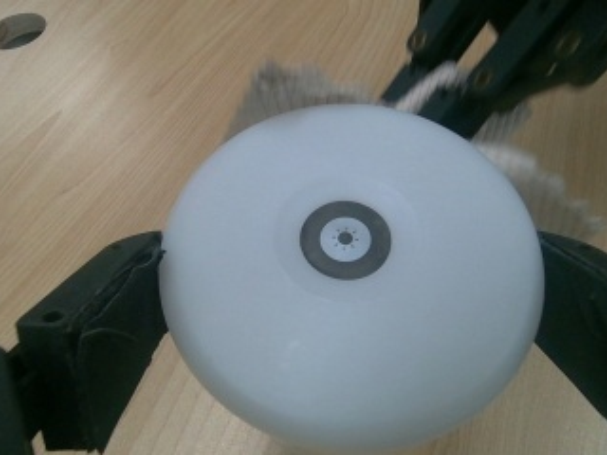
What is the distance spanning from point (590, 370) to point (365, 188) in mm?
51

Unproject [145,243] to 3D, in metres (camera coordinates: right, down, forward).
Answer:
(-0.032, 0.003, 0.083)

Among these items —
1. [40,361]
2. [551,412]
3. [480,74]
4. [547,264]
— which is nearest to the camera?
[40,361]

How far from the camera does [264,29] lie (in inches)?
12.69

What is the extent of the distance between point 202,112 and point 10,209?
132 mm

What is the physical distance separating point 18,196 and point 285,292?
0.25 m

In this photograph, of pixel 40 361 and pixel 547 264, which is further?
pixel 547 264

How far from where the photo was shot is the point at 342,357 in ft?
0.23

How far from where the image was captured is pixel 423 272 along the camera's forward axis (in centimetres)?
7.4

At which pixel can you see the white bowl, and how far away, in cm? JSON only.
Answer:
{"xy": [351, 275], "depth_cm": 7.4}

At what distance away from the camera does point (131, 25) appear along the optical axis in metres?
0.33

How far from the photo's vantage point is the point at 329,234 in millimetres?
78

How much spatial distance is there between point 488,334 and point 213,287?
49 mm

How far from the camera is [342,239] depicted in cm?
7.7

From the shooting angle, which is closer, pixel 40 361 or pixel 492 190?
pixel 40 361

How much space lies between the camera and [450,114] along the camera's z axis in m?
0.13

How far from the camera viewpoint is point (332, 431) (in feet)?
0.22

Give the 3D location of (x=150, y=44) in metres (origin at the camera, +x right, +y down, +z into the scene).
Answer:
(-0.120, -0.143, 0.319)
